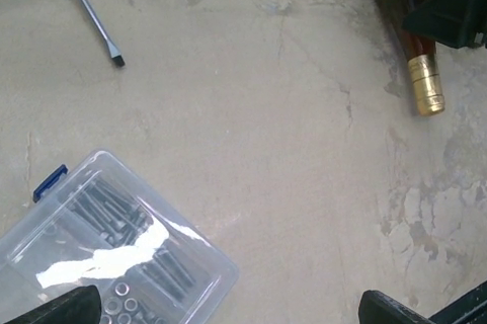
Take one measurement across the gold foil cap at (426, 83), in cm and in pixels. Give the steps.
Actual size ≈ 6.5 cm
Edges: (420, 56), (433, 113)
Apparent size = √((433 - 420)² + (113 - 56)²) = 58 px
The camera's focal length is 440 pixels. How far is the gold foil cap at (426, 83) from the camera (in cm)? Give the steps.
Distance = focal length · actual size / apparent size = 440 · 6.5 / 58 = 49.3 cm
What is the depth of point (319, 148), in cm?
43.5
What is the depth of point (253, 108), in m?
0.408
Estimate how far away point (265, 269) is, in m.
0.381
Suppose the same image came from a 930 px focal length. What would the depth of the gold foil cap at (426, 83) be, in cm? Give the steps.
Distance = focal length · actual size / apparent size = 930 · 6.5 / 58 = 104.2 cm
